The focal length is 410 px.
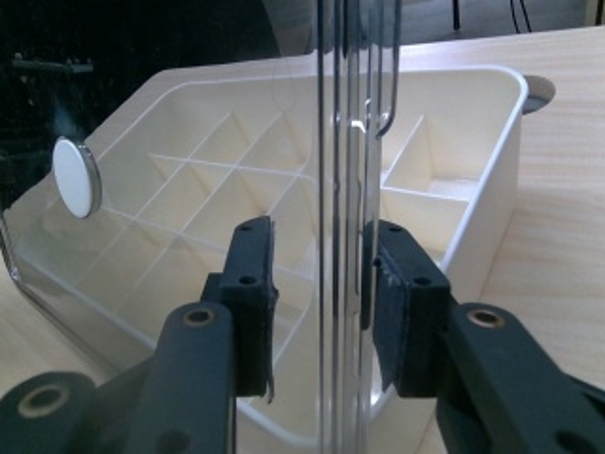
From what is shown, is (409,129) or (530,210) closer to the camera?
(530,210)

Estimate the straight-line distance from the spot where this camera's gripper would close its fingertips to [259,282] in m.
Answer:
0.040

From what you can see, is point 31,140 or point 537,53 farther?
point 537,53

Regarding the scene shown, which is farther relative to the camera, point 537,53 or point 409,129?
point 537,53

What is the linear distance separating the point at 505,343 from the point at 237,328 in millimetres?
44

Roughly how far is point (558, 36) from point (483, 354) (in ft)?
1.180

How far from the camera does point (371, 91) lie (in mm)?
74

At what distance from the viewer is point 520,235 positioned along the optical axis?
231 millimetres

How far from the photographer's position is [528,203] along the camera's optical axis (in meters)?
0.243

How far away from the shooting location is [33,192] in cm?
26.5

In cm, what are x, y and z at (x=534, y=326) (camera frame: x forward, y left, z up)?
(19.8, -10.9, -4.7)

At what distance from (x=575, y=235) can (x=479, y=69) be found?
10.0 cm

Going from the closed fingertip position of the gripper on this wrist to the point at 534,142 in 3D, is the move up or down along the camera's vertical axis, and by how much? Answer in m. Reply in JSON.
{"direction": "up", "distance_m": 0.060}

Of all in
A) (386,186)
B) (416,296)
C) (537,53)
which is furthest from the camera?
(537,53)

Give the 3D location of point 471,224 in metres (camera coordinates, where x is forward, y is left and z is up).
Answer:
(0.168, -0.067, 0.001)

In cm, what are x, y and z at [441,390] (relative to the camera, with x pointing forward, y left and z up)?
(7.5, -2.5, -2.9)

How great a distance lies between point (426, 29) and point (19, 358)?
1.829 m

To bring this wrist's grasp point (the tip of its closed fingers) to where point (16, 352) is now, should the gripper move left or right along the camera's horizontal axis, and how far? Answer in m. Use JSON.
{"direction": "left", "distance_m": 0.241}

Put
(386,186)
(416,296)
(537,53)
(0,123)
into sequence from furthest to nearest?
(537,53) → (0,123) → (386,186) → (416,296)

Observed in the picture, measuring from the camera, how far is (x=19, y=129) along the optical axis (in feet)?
0.832

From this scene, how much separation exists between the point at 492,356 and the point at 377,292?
0.090 feet

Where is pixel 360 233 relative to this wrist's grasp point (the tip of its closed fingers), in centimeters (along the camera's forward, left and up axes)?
(-3.2, -0.8, 0.5)

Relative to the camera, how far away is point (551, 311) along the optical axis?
0.200 metres

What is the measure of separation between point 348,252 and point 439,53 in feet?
1.167

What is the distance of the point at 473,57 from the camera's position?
355mm

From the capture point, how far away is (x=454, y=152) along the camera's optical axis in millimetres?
257

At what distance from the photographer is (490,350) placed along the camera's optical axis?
0.210 feet
